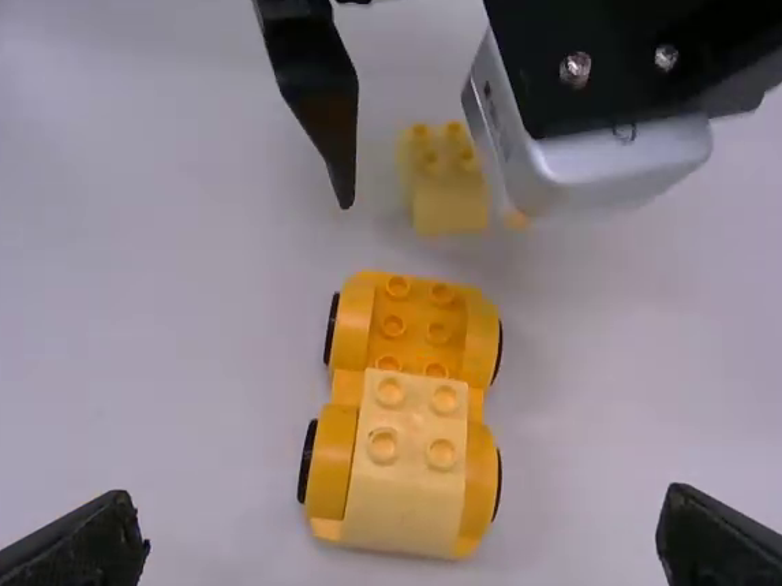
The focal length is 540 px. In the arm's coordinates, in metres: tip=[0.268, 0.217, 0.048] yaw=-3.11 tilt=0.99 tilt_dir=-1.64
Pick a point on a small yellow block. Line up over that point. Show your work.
Small yellow block: at (446, 200)
Going straight down, the gripper lands at: (359, 570)
Error right in the picture ~ 0.032 m
Error up in the picture ~ 0.142 m
Picture right, in the arm's axes = (cos(yaw), sin(yaw)) = (cos(-3.11), sin(-3.11)) = (-1.000, -0.032)
Picture up, in the arm's axes = (-sin(yaw), cos(yaw)) = (0.032, -1.000)
Move = error right * picture right + error up * picture up = 0.032 * (-1.000, -0.032) + 0.142 * (0.032, -1.000) = (-0.027, -0.143) m
New position = tip + move = (0.268, 0.217) + (-0.027, -0.143) = (0.241, 0.074) m
Length of the move = sqrt((-0.027)**2 + (-0.143)**2) = 0.146 m
Lined up before moving (within 0.02 m)? 0.146 >= 0.02, so no
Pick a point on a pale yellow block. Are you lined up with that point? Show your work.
Pale yellow block: at (412, 459)
Going straight down, the gripper lands at: (359, 570)
Error right in the picture ~ 0.011 m
Error up in the picture ~ 0.025 m
Picture right, in the arm's axes = (cos(yaw), sin(yaw)) = (cos(-3.11), sin(-3.11)) = (-1.000, -0.032)
Picture up, in the arm's axes = (-sin(yaw), cos(yaw)) = (0.032, -1.000)
Move = error right * picture right + error up * picture up = 0.011 * (-1.000, -0.032) + 0.025 * (0.032, -1.000) = (-0.010, -0.025) m
New position = tip + move = (0.268, 0.217) + (-0.010, -0.025) = (0.258, 0.192) m
Length of the move = sqrt((-0.010)**2 + (-0.025)**2) = 0.027 m
Lined up (within 0.02 m)? 0.027 >= 0.02, so no
